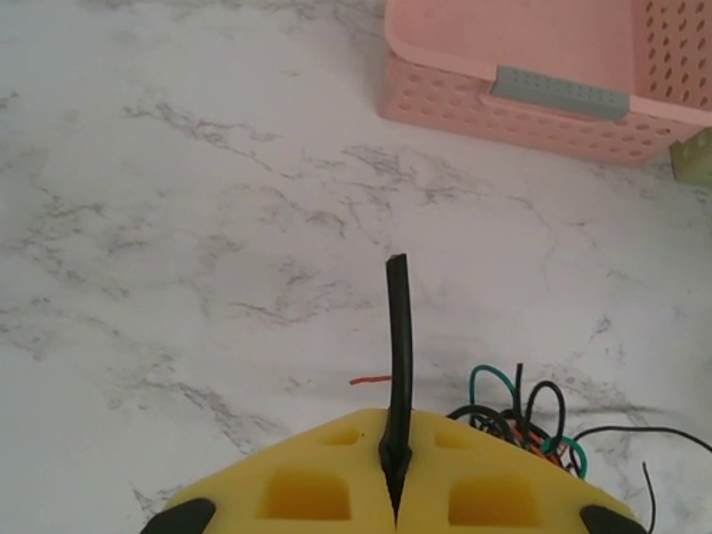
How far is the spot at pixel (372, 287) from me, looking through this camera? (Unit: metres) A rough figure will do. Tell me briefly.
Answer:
It's 0.34 meters away.
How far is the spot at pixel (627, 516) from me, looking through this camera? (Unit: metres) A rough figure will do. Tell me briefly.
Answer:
It's 0.06 meters away.
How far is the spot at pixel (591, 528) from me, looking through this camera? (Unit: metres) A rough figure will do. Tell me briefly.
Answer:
It's 0.06 meters away.
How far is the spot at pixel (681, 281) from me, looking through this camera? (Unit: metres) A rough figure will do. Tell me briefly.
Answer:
It's 0.37 meters away.
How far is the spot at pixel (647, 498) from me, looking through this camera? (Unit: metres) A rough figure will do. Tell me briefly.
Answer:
It's 0.32 meters away.
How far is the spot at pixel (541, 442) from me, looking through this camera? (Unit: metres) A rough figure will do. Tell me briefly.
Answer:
It's 0.32 meters away.
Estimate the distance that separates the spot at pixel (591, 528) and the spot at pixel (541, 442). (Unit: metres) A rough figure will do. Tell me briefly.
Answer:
0.28 meters
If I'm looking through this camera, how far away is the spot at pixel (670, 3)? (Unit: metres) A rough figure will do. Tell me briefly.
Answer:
0.39 meters from the camera.
